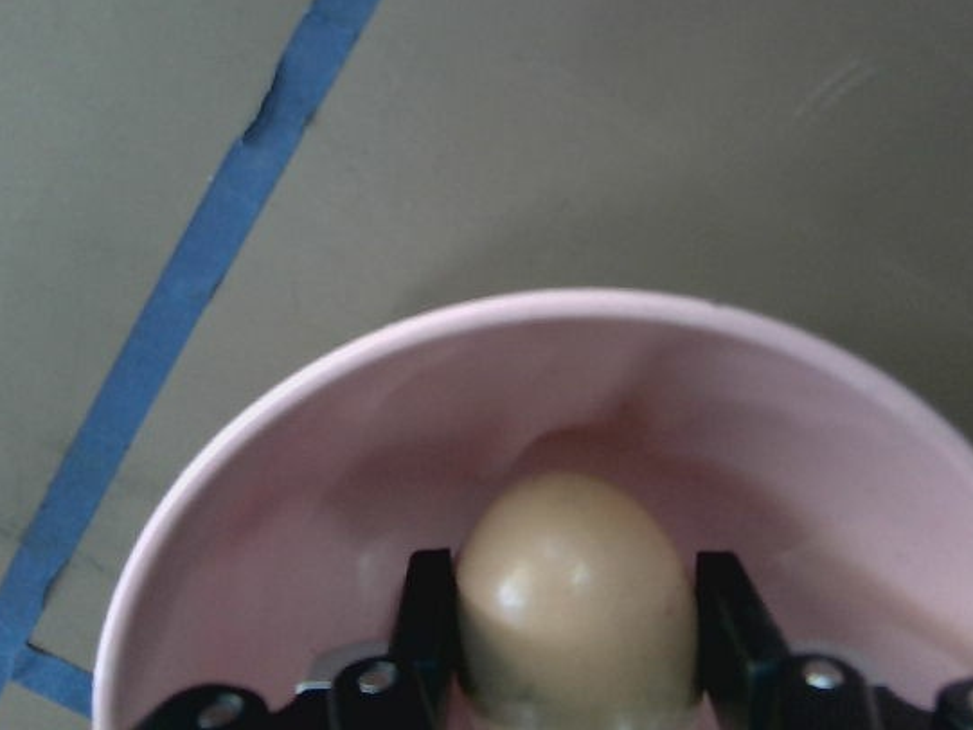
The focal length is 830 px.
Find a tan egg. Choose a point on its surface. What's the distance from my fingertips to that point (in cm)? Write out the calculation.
Where the fingertips would meet: at (572, 600), depth: about 16.0 cm
Tan egg: at (576, 596), depth: about 12.9 cm
Ahead = object depth - fingertip depth = 12.9 - 16.0 = -3.1 cm
Right of the fingertips: about -0.2 cm
Down from the fingertips: about -1.2 cm
Total distance = sqrt(ahead^2 + right^2 + down^2) = sqrt((-3.1)^2 + (-0.2)^2 + (-1.2)^2) = 3.3 cm
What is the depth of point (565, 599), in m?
0.129
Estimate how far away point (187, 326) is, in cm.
15.8
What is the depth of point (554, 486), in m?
0.142
